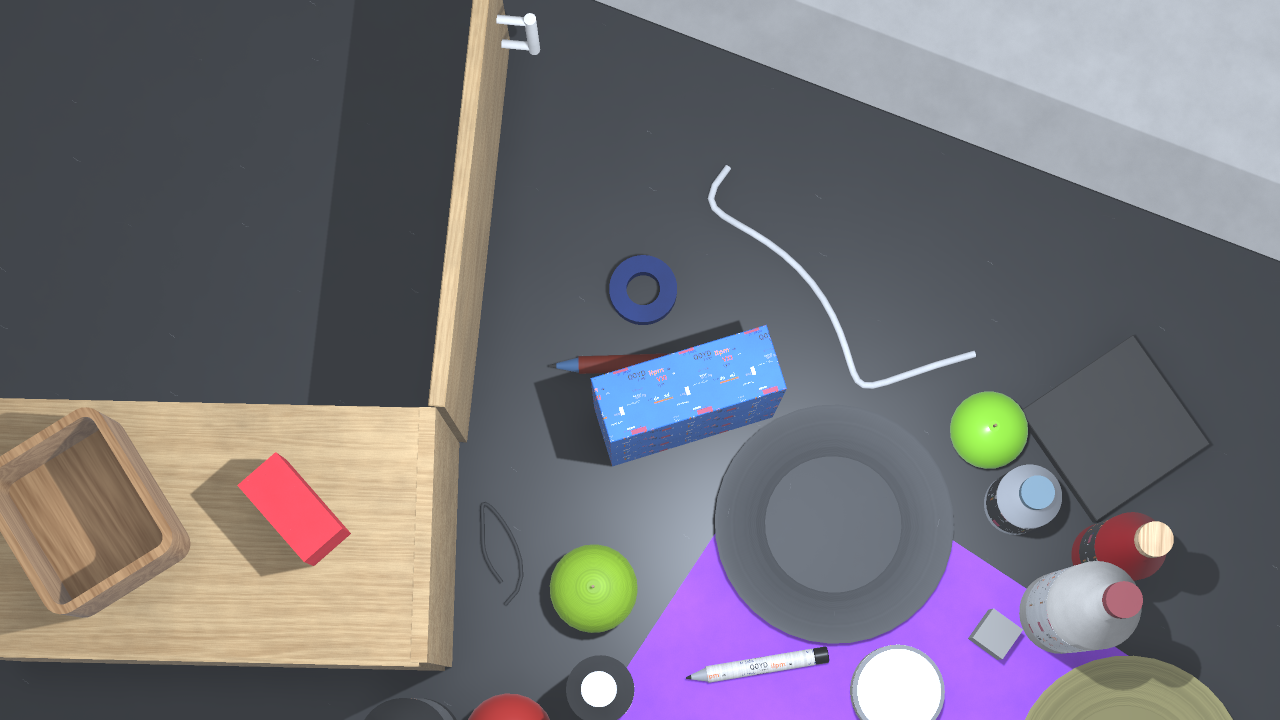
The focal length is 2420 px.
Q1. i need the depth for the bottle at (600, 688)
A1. The depth of the bottle at (600, 688) is 2.03 m.

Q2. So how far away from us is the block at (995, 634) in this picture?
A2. The block at (995, 634) appears at a camera distance of 2.24 m.

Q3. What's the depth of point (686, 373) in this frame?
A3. The camera is separated from point (686, 373) by 2.09 m.

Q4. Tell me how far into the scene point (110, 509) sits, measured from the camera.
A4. Point (110, 509) sits 2.00 m from the camera.

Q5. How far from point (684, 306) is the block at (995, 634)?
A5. The distance from the block at (995, 634) to point (684, 306) is 0.42 m.

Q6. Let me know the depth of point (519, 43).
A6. Point (519, 43) has a depth from the camera of 2.24 m.

